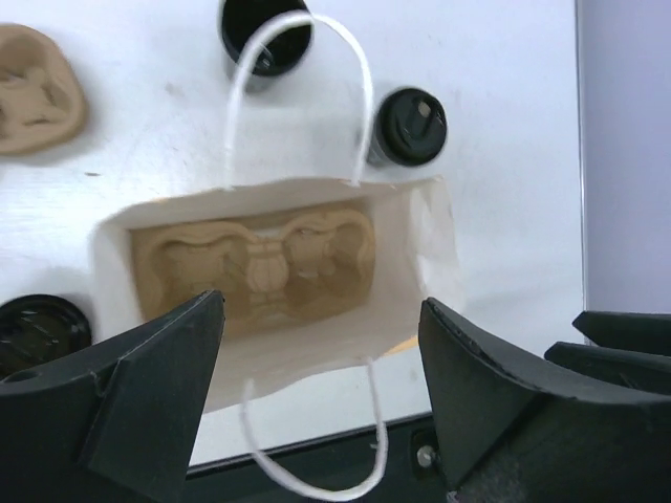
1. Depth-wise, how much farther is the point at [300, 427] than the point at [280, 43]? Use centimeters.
Something like 11.0 centimeters.
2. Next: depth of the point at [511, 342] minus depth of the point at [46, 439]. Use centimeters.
Just about 58.0 centimeters.
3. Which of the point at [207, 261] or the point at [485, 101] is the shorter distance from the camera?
The point at [207, 261] is closest.
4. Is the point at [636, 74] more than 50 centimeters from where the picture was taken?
Yes.
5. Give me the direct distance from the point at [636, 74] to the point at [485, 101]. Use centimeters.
Around 25.4 centimeters.
